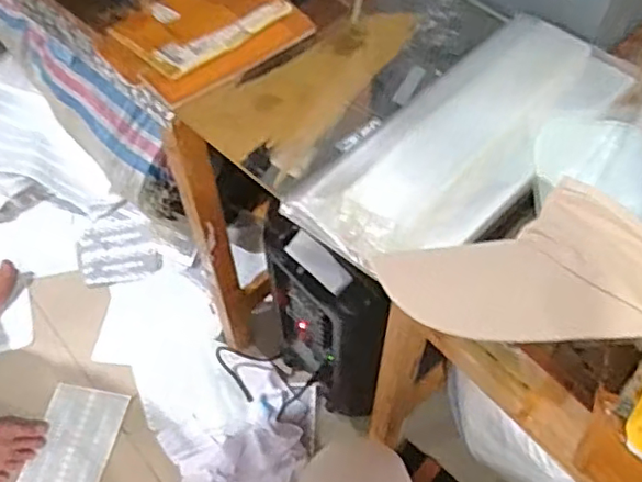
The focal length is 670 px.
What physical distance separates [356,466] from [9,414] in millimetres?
929

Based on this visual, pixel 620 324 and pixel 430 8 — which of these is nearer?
pixel 620 324

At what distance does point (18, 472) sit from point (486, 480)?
0.866m

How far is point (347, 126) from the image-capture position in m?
0.674

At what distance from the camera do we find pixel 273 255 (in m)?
1.020

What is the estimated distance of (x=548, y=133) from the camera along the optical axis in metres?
0.628

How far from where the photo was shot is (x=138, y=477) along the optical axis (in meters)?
1.214

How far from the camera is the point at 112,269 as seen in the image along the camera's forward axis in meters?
1.476

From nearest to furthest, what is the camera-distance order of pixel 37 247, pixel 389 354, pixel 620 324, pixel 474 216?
pixel 620 324 < pixel 474 216 < pixel 389 354 < pixel 37 247

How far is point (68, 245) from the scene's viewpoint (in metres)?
1.505

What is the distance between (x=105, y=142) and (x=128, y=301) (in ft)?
1.098

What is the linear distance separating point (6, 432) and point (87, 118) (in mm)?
632

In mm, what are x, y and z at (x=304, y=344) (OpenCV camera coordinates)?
(-29, 187, 1190)

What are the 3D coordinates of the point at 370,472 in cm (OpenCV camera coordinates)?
(4.9, 23.0, 64.1)

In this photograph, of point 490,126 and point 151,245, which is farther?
point 151,245

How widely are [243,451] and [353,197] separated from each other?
78.7 centimetres

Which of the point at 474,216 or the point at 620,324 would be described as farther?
the point at 474,216

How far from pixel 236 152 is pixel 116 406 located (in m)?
0.830

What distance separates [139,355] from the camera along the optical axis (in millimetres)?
1375

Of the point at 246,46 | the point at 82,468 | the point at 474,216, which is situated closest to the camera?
the point at 474,216

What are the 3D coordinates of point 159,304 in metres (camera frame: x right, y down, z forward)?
(-0.345, 0.138, 1.433)

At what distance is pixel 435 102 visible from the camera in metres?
0.645

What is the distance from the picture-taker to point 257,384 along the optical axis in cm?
129.7
